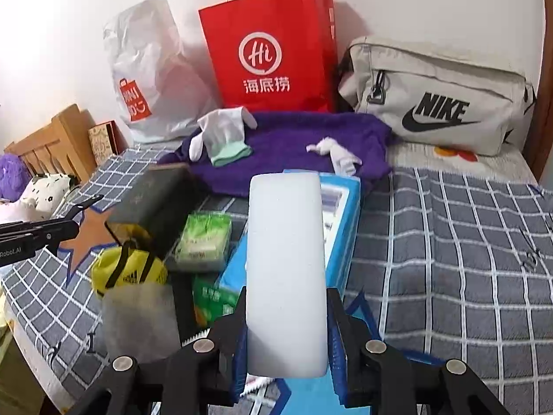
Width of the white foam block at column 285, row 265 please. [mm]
31
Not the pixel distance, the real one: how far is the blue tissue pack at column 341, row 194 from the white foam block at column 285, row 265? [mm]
170
